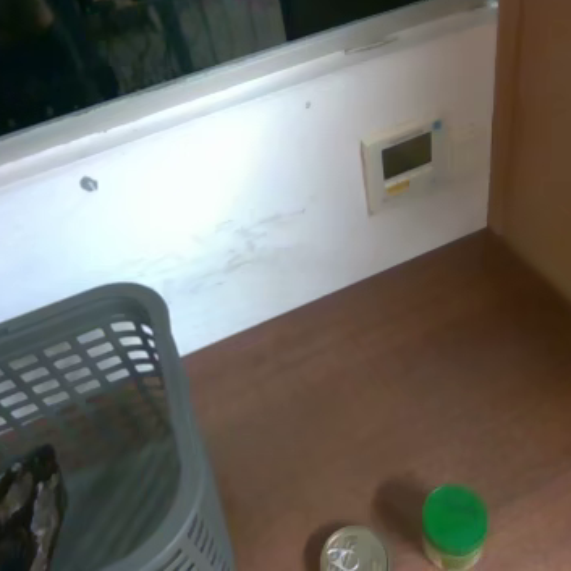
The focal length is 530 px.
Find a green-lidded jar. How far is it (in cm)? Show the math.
Position in the image: (453, 507)
Endpoints: (422, 528), (487, 528)
Span in pixels = 487 − 422 = 65 px
Physical span ≈ 6.5 cm
Distance = focal length × physical span ÷ span in pixels = 530 × 6.5 ÷ 65 = 53.0 cm
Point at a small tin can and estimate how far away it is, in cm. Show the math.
Position in the image: (353, 547)
Endpoints: (324, 548), (385, 548)
Span in pixels = 385 − 324 = 61 px
Physical span ≈ 6.8 cm
Distance = focal length × physical span ÷ span in pixels = 530 × 6.8 ÷ 61 = 59.1 cm
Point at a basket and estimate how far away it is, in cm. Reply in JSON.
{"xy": [65, 382], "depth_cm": 58.8}
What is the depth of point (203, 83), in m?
0.58
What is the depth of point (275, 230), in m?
0.75
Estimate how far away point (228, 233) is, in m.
0.72
